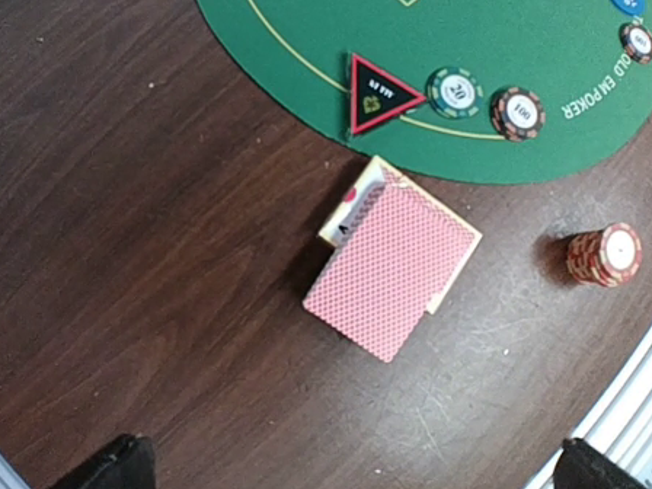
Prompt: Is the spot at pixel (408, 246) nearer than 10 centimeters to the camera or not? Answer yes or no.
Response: no

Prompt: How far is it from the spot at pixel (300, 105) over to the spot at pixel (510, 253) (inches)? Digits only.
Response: 7.3

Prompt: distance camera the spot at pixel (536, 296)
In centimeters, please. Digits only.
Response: 34.1

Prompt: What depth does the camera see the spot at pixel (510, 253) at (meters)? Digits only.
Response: 0.341

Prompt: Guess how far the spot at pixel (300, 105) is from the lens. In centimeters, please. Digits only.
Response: 33.3

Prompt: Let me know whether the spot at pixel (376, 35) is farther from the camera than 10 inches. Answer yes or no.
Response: yes

